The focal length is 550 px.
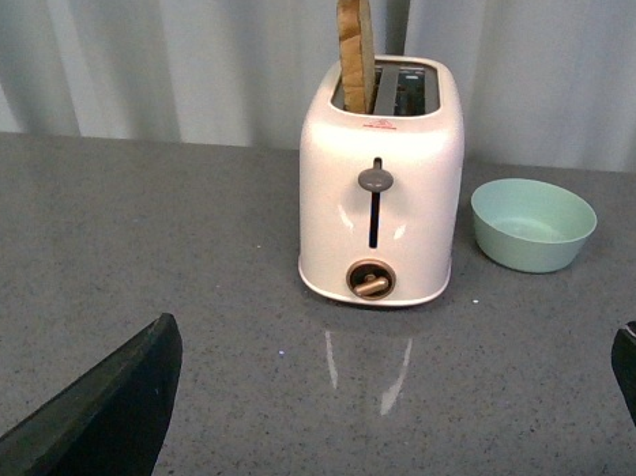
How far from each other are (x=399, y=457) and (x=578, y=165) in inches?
20.71

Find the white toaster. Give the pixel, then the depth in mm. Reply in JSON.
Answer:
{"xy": [382, 201], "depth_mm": 390}

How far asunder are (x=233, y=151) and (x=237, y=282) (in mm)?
297

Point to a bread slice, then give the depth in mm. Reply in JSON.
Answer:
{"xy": [354, 67], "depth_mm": 422}

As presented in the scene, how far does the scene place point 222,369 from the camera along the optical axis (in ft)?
1.35

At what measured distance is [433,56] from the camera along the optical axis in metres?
0.64

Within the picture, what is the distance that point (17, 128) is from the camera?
2.602 feet

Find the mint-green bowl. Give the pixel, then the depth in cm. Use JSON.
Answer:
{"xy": [534, 225], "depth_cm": 57.2}

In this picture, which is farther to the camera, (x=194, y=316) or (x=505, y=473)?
(x=194, y=316)

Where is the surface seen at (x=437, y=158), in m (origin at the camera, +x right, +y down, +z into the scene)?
(0.085, -0.056, 0.380)

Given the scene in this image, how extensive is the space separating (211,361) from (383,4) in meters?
0.44

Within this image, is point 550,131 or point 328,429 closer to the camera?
point 328,429

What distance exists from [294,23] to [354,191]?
0.34 m

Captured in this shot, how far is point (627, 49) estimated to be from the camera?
61.5 cm

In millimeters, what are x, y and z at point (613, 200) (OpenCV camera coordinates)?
(356, -45, 634)

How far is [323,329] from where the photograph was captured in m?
0.45

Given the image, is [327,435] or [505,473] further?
[327,435]

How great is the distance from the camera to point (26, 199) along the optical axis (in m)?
0.64

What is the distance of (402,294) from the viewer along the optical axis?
1.430 ft

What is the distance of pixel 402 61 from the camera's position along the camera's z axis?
54.1 centimetres
